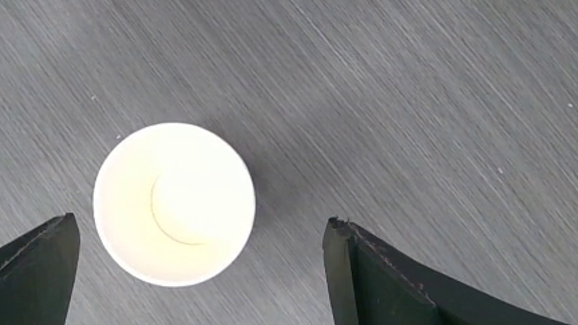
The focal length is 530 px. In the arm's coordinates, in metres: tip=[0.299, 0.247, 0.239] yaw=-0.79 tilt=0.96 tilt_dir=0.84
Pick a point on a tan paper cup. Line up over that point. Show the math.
Tan paper cup: pixel (173, 189)
Spot straight below the gripper: (235, 220)
Offset right in the image ≈ -0.044 m
Offset up in the image ≈ 0.022 m
Image right, in the arm's axes = (cos(yaw), sin(yaw)) = (cos(-0.79), sin(-0.79)) = (0.704, -0.710)
Image up, in the arm's axes = (-sin(yaw), cos(yaw)) = (0.710, 0.704)
Move = offset right × image right + offset up × image up = -0.044 × (0.704, -0.710) + 0.022 × (0.710, 0.704) = (-0.015, 0.047) m
Target = tip + move = (0.299, 0.247) + (-0.015, 0.047) = (0.284, 0.294) m
Distance to move = √((-0.015)² + 0.047²) = 0.049 m
Lined up already (within 0.02 m)? 0.049 ≥ 0.02, so no
